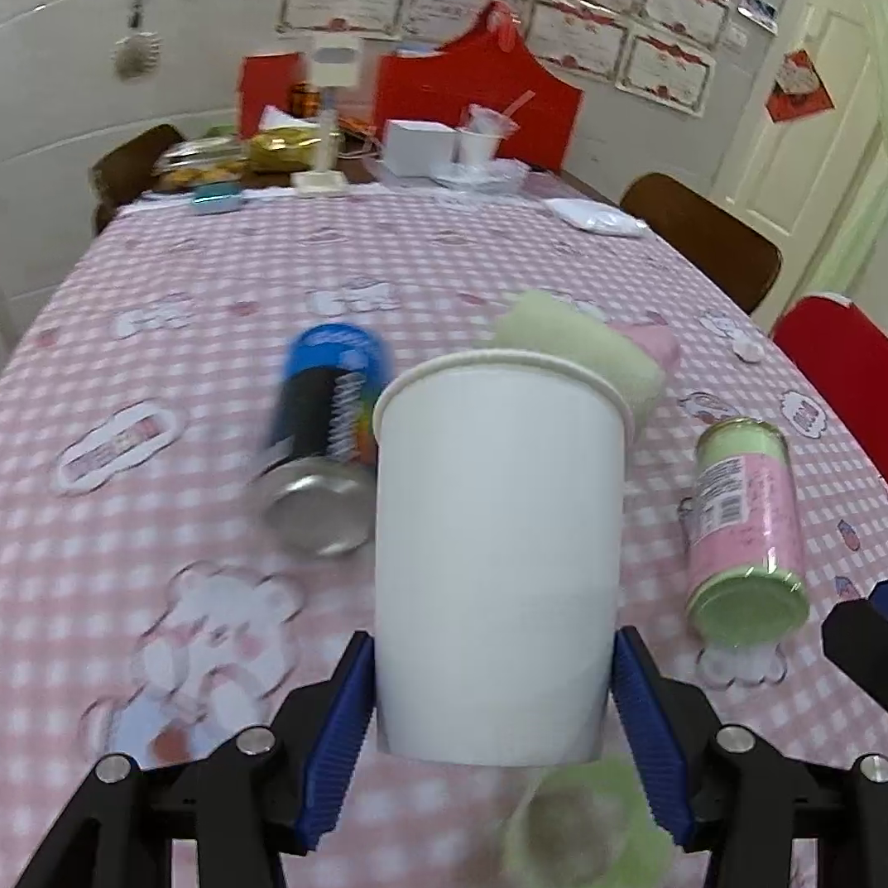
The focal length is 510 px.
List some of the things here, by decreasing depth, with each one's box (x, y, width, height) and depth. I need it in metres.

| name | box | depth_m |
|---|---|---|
| brown wooden chair | [620, 173, 161, 140] | 0.729 |
| white box | [382, 120, 75, 57] | 0.649 |
| brown wooden chair | [90, 123, 95, 111] | 0.466 |
| pink green can | [687, 417, 122, 229] | 0.218 |
| blue black can | [255, 323, 134, 233] | 0.197 |

